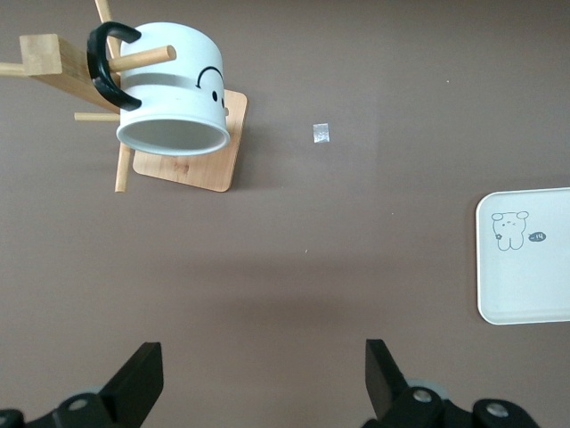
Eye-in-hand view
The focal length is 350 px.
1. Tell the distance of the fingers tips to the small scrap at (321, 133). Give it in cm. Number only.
45
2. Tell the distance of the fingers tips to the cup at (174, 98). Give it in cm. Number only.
20
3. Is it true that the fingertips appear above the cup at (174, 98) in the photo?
no
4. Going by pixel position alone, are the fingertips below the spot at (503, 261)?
yes
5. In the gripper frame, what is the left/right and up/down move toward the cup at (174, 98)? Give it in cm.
left: 8, up: 15
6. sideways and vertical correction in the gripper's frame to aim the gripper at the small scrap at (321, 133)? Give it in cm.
right: 6, up: 16
